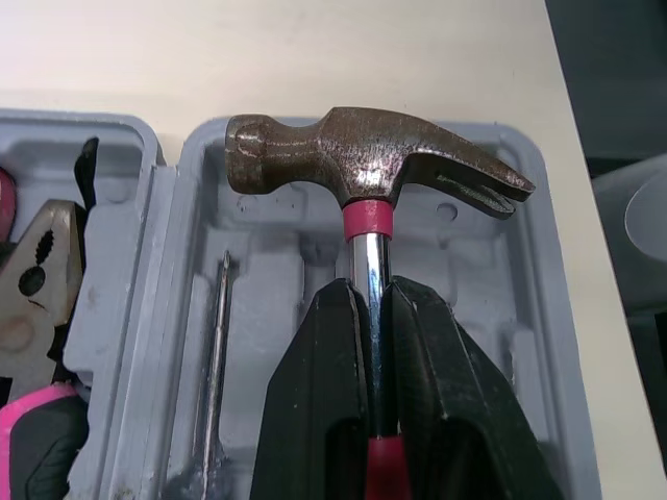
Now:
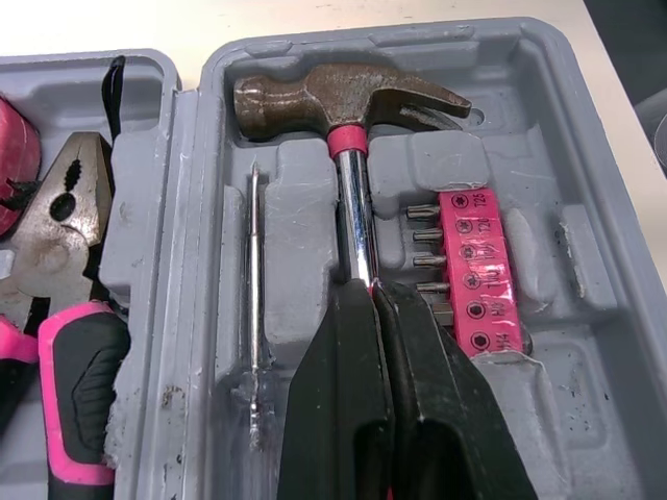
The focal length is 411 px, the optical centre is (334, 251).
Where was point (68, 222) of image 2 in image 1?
[36, 298]
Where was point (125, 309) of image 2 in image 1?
[87, 391]
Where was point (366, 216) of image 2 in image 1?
hidden
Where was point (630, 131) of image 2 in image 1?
[593, 241]
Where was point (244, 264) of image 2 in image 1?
[205, 360]
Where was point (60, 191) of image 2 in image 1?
[31, 263]
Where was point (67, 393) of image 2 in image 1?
[20, 486]
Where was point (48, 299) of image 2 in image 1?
[10, 380]
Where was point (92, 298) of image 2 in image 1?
[54, 381]
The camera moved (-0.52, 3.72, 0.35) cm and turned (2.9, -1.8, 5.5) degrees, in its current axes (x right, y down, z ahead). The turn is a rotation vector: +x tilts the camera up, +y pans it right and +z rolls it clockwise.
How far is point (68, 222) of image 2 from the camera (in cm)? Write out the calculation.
Match in image 1: (36, 298)
Lens distortion: small
With the camera's turn undone = (36, 298) rotated by (-2.9, 1.8, -5.5) degrees = (60, 345)
Disparity in y = 345 − 222 = 123 px
Pixels from centre = 345 − 251 = 94 px
Depth = (focal length × move down − pixels from centre × move ahead) ÷ disparity = (411 × 3.72 − 94 × 0.35) ÷ 123 = (1528.92 − 32.9) ÷ 123 = 1496.02 ÷ 123 = 12.2 cm
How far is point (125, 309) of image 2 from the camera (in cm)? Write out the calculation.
Match in image 1: (87, 391)
Lens distortion: small
With the camera's turn undone = (87, 391) rotated by (-2.9, 1.8, -5.5) degrees = (115, 435)
Disparity in y = 435 − 309 = 126 px
Pixels from centre = 435 − 251 = 184 px
Depth = (focal length × move down − pixels from centre × move ahead) ÷ disparity = (411 × 3.72 − 184 × 0.35) ÷ 126 = (1528.92 − 64.4) ÷ 126 = 1464.52 ÷ 126 = 11.6 cm
